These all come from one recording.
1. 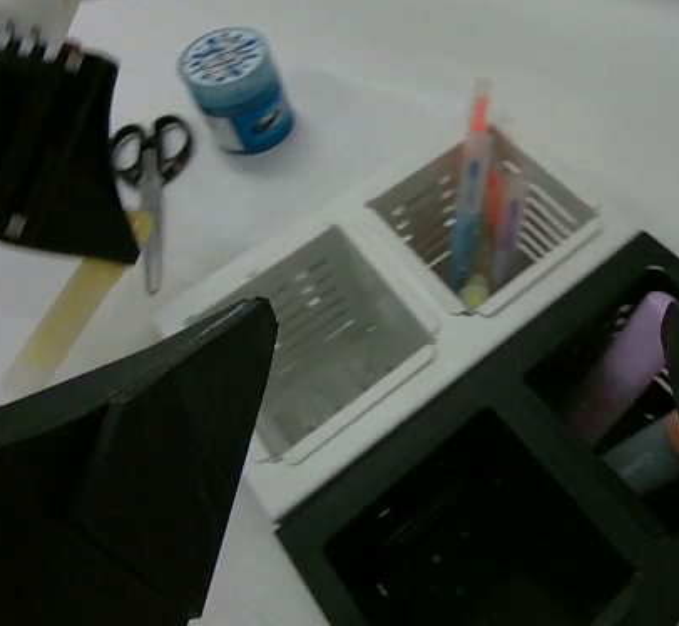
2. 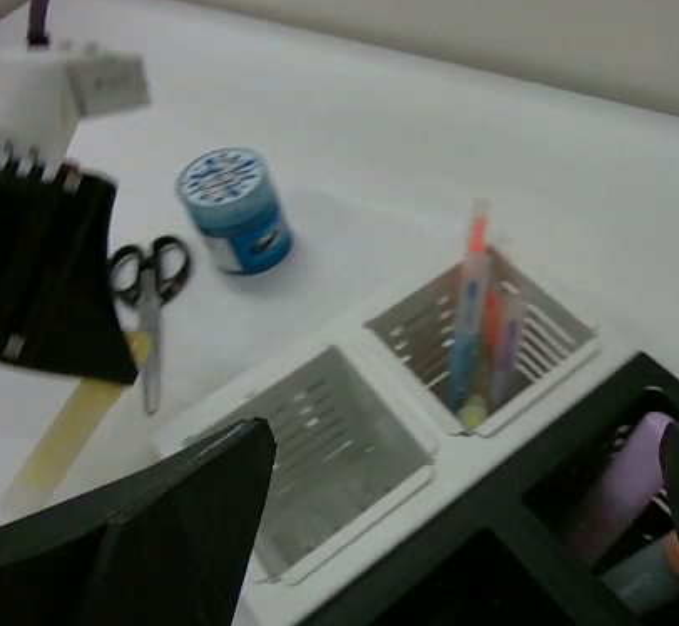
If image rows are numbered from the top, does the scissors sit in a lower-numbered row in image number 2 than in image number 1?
No
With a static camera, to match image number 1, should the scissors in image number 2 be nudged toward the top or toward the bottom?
Toward the top
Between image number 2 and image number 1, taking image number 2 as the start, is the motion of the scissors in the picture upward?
Yes
